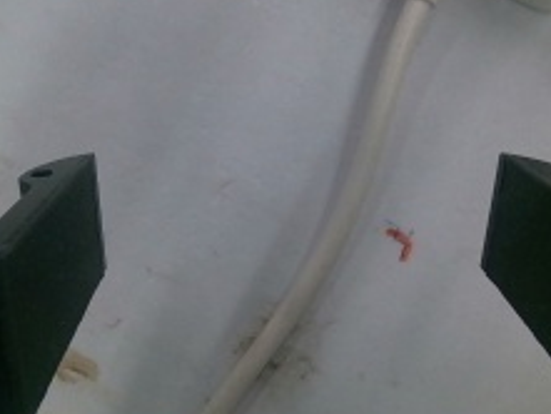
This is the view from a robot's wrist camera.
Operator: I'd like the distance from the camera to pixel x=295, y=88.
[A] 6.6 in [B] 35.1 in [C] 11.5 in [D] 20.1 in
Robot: [A]
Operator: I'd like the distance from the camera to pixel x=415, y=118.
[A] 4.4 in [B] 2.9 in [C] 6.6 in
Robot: [C]
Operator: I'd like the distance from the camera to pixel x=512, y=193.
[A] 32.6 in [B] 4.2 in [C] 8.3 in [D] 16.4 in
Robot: [B]
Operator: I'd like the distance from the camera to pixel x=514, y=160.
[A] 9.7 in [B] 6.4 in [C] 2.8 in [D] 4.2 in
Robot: [D]
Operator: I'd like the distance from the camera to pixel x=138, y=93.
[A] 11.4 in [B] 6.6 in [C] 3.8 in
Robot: [B]
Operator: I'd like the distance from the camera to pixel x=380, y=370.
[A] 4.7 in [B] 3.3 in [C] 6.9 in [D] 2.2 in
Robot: [C]
